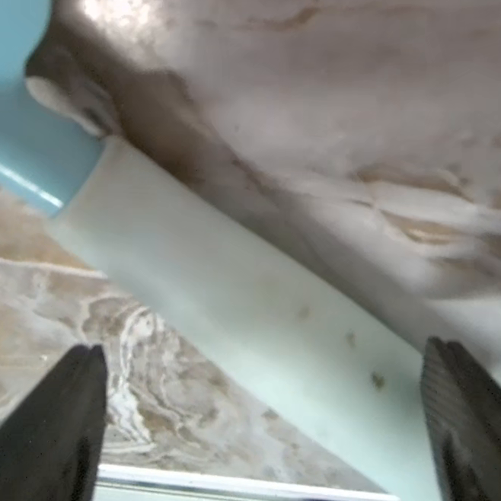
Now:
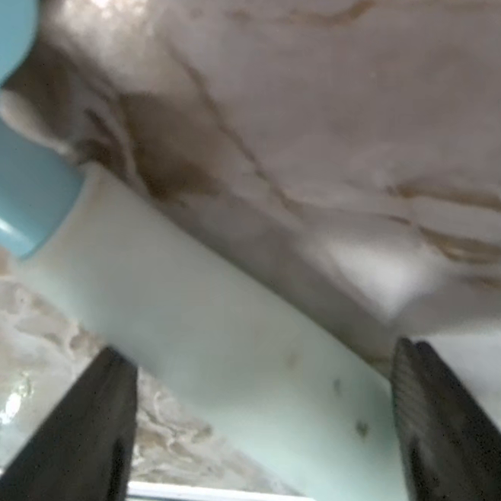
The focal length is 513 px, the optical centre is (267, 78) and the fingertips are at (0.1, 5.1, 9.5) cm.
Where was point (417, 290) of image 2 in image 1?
[387, 270]
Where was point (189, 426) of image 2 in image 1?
[194, 409]
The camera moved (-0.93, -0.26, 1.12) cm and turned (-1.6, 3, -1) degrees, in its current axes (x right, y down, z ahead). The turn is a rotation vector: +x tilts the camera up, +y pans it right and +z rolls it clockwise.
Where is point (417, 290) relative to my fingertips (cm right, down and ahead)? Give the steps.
In image 1: (387, 270)
Lens distortion: small
With the camera's turn undone = (387, 270) rotated by (1.6, -3, 1) degrees = (355, 254)
Disparity in x = 355 - 417 = -62 px
Pixels from centre = 355 - 267 = 88 px
Depth = (focal length · move right - pixels from centre · move ahead) / disparity = (513 · (-0.93) - 88 · 1.12) / (-62) = (-477.09 - 98.56) / (-62) = -575.65 / (-62) = 9.3 cm
Right of the camera ≈ 2.7 cm
Down from the camera ≈ 3.6 cm
From the fingertips = (right, down, depth) - fingertips = (2.7, 3.6, 9.3) - (0.1, 5.1, 9.5) = (2.6, -1.5, -0.2) cm
Would the fingertips close on that exact spot? maybe
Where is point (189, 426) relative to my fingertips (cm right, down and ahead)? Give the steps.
In image 1: (194, 409)
Lens distortion: small
With the camera's turn undone = (194, 409) rotated by (1.6, -3, 1) degrees = (162, 390)
Disparity in y = 390 - 426 = -36 px
Pixels from centre = 390 - 78 = 312 px
Depth = (focal length · move down - pixels from centre · move ahead) / disparity = (513 · (-0.26) - 312 · 1.12) / (-36) = (-133.38 - 349.44) / (-36) = -482.82 / (-36) = 13.4 cm
Right of the camera ≈ -2.0 cm
Down from the camera ≈ 8.5 cm
From the fingertips = (right, down, depth) - fingertips = (-2.0, 8.5, 13.4) - (0.1, 5.1, 9.5) = (-2.1, 3.4, 3.9) cm
Would the fingertips close on that exact spot? no
